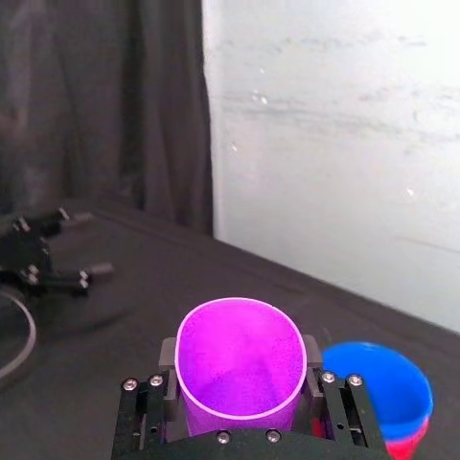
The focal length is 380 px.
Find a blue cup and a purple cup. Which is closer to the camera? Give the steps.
Blue cup: pixel (379, 383), depth ≈ 25.2 cm
Purple cup: pixel (240, 369), depth ≈ 19.3 cm
Compare the depths: 19.3 < 25.2
Closer: purple cup
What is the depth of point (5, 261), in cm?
33.0
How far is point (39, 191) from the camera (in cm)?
78.0
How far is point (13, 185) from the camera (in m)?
0.745
